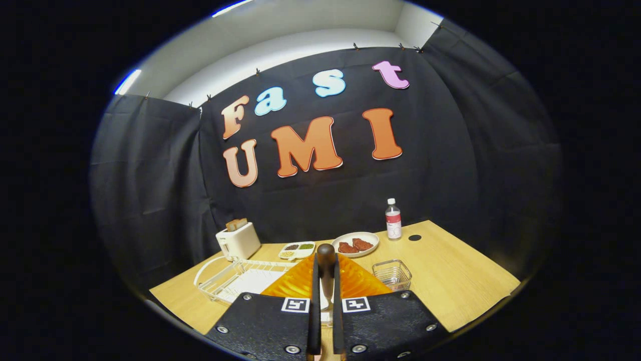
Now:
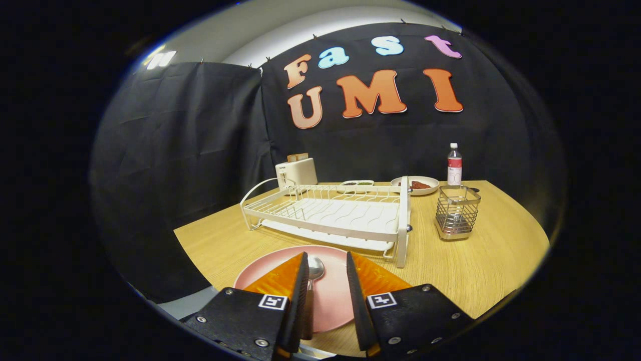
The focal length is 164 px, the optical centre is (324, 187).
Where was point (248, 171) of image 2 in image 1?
[191, 230]
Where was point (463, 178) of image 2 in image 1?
[405, 225]
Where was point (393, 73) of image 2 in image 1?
[330, 120]
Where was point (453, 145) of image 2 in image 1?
[391, 201]
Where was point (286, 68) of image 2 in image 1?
[223, 112]
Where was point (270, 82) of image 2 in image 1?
[207, 128]
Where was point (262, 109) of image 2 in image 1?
[200, 161]
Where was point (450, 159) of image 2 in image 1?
[388, 216]
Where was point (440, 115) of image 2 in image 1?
[378, 164]
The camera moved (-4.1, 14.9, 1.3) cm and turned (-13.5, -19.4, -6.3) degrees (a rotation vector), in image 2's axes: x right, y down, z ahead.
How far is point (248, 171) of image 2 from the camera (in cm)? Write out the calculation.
Match in image 1: (191, 230)
Lens distortion: too large to triangulate
Depth ≈ 104.5 cm
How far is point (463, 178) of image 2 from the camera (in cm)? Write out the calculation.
Match in image 1: (405, 225)
Lens distortion: too large to triangulate
Depth ≈ 56.9 cm
